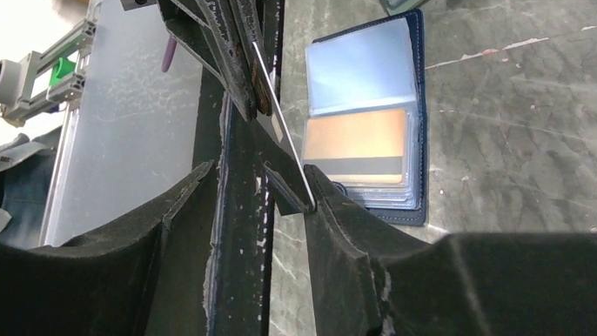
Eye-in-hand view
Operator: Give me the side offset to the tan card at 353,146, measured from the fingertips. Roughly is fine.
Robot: For the tan card at 353,146: 3 inches to the right.
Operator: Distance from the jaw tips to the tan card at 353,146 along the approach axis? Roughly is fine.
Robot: Close to 4 inches.
